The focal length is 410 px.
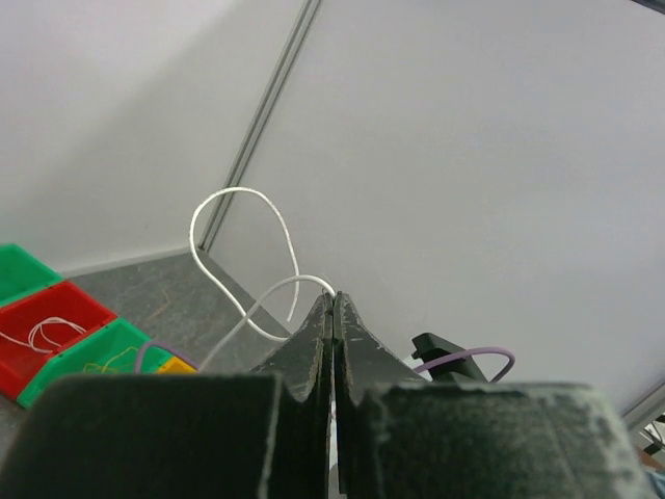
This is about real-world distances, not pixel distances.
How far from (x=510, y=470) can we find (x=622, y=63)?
2.863 feet

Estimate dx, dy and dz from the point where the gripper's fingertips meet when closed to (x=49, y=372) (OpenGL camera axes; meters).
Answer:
(-0.421, -0.159, -0.439)

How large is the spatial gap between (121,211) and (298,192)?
0.403 meters

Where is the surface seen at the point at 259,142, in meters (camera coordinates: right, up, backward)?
(-0.207, 0.279, -1.056)

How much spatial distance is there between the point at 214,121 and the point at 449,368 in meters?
0.744

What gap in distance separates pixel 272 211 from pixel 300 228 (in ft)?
0.314

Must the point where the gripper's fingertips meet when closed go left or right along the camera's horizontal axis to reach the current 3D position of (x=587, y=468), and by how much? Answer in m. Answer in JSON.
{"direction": "right", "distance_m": 0.020}

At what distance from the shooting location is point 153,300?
2.940 ft

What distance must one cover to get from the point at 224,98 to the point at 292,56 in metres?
0.197

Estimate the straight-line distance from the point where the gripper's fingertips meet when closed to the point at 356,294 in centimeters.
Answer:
84.1

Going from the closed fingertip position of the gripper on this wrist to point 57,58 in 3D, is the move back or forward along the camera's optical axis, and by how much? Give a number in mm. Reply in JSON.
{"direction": "forward", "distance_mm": 458}

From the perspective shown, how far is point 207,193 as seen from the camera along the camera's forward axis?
3.508 ft

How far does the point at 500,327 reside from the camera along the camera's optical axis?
840 millimetres

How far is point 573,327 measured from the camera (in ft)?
2.545

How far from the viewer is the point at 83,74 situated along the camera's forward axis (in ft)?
2.128

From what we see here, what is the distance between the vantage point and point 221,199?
1.117m

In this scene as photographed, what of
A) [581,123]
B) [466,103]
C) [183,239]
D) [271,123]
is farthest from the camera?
[183,239]

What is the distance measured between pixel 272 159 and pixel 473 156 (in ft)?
1.634

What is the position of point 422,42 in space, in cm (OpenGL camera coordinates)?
(17.2, 42.9, -83.2)

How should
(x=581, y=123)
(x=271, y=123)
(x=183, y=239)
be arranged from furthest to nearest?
1. (x=183, y=239)
2. (x=271, y=123)
3. (x=581, y=123)

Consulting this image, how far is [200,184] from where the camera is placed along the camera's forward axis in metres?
1.024

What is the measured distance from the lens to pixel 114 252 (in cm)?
93.7

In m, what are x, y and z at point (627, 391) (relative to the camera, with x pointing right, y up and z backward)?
(0.538, -0.263, -0.752)

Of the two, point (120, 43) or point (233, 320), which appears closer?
point (120, 43)

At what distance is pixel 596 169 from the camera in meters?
0.720

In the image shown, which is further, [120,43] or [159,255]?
[159,255]

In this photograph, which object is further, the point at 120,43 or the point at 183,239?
the point at 183,239
